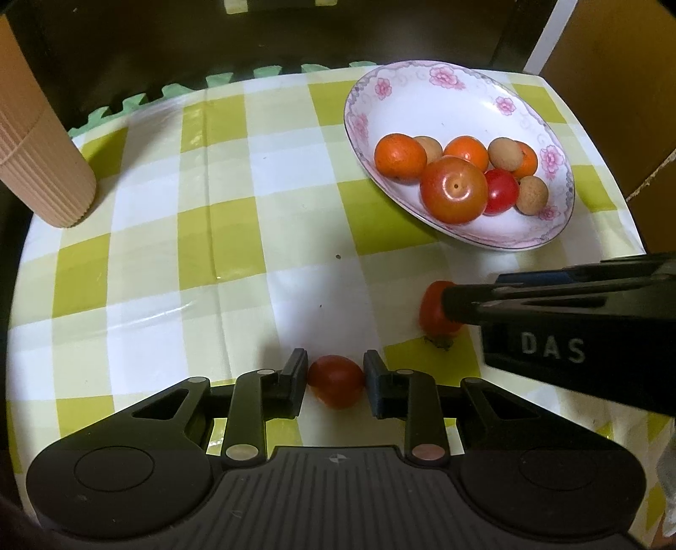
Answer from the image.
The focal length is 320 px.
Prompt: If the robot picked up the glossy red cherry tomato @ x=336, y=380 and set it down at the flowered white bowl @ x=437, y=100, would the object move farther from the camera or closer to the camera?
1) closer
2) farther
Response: 2

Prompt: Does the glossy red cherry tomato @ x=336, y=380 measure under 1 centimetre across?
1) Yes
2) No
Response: 2

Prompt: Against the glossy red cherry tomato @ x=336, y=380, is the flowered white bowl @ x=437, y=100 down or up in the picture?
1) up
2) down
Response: 1

